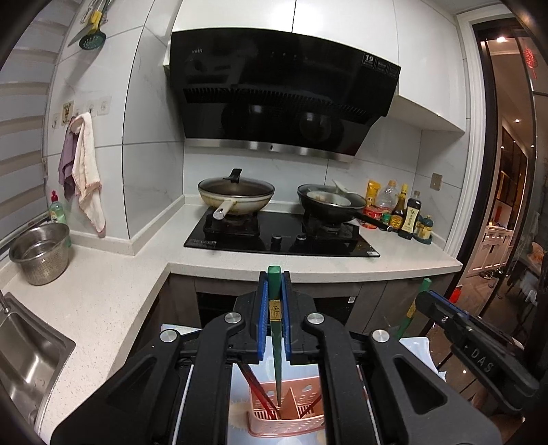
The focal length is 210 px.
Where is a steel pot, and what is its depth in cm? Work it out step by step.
Pixel: (235, 195)
Edges: (230, 173), (245, 214)
Apparent size = √((245 − 230)² + (214 − 173)²) = 44 px
Actual size ≈ 17.2 cm
Depth = focal length × actual size / apparent size = 210 × 17.2 / 44 = 82.1 cm
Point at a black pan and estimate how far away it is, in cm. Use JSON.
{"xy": [326, 211], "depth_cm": 82.8}
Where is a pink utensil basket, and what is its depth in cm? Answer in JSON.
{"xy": [301, 391], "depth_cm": 24.9}
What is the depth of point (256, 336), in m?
0.069
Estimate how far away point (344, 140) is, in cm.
95.5
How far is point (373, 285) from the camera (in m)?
0.712
